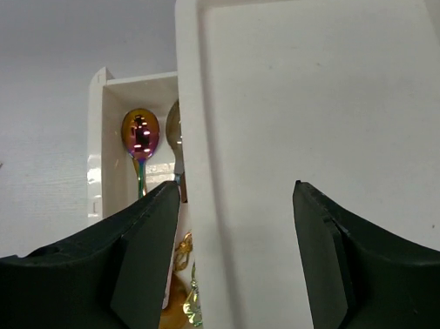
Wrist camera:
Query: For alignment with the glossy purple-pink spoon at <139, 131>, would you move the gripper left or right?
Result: left
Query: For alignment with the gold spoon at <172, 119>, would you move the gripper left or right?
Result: left
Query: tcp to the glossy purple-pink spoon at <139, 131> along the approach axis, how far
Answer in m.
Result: 0.157 m
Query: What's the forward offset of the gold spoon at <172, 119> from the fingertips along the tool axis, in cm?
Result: 16.5 cm
